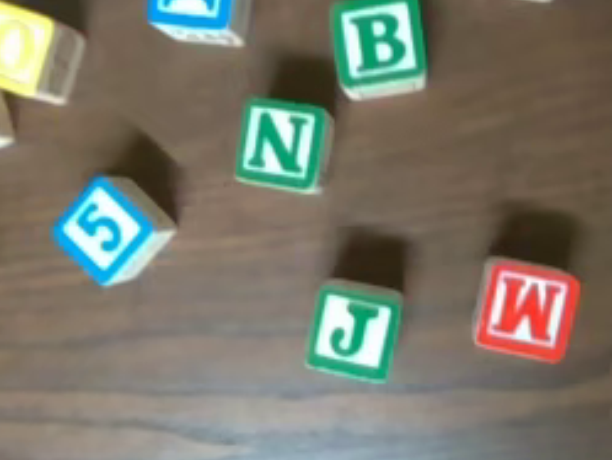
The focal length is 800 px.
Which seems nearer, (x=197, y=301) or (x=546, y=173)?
(x=546, y=173)

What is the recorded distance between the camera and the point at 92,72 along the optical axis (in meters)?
0.33

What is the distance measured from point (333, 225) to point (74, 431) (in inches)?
5.50

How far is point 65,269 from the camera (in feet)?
1.08

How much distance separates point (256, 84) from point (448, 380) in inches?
5.39

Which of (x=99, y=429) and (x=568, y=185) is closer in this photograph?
(x=568, y=185)

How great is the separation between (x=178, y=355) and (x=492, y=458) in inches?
5.16

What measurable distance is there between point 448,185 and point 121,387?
0.16 meters

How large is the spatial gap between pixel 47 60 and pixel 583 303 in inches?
8.68

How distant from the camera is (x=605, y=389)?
0.30m

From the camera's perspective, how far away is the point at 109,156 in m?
0.33

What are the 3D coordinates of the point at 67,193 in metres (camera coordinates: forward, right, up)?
(0.328, -0.098, 0.015)

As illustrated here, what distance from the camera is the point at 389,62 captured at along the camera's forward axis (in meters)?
0.28

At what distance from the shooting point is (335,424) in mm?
315

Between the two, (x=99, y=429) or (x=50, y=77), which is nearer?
(x=50, y=77)

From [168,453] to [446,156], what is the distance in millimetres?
164

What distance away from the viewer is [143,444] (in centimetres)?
32.6

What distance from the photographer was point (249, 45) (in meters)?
0.32

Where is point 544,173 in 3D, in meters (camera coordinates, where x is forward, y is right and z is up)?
(0.301, 0.089, 0.021)

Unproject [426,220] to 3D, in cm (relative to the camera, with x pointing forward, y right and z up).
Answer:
(30.8, 4.6, 0.4)

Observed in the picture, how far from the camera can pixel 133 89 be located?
1.058ft
